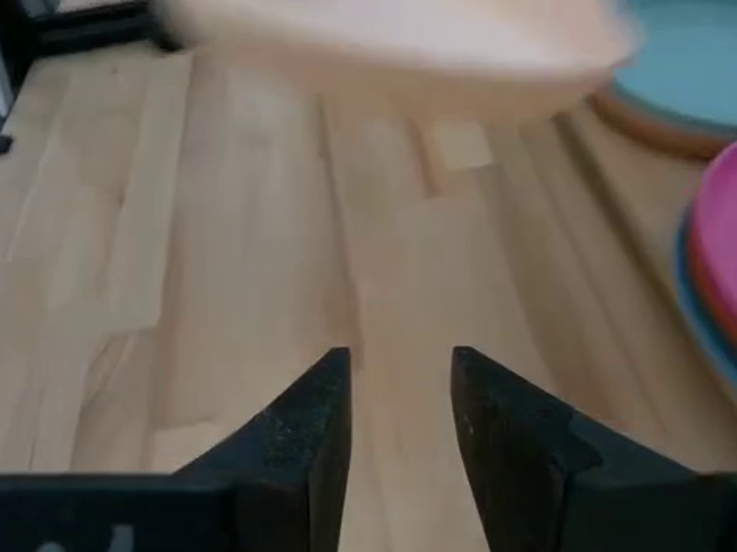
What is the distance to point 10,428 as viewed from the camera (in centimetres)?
31.7

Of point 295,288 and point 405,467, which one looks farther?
point 295,288

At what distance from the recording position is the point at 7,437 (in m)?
0.314

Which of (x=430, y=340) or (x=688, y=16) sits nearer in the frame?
(x=430, y=340)

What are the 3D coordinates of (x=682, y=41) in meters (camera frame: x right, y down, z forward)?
(0.237, -0.177, 0.384)

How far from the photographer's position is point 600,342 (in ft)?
1.042

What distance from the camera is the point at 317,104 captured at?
0.484 m

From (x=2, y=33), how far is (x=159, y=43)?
17.4 cm

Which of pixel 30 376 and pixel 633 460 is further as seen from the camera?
pixel 30 376

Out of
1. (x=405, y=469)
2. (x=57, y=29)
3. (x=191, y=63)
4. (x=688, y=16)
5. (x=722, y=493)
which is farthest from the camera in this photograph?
(x=57, y=29)

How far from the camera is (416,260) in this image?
36.7cm

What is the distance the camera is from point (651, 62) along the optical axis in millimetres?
370

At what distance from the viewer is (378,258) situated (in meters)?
0.371

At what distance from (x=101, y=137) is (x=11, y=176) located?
0.087m

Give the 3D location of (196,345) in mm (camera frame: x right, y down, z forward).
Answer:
(-116, 47, 341)

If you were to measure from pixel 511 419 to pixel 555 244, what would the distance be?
0.313 m

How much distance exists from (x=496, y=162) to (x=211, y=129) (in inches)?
10.33

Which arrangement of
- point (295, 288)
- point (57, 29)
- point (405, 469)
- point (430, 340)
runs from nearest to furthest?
point (405, 469) → point (430, 340) → point (295, 288) → point (57, 29)

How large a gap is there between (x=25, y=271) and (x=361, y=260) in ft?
0.872

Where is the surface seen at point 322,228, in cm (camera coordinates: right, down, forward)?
(-3.6, -3.6, 39.2)

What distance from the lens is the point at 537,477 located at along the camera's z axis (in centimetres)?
6.7

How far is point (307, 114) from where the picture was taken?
1.565 feet

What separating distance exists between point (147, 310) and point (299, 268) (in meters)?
0.113
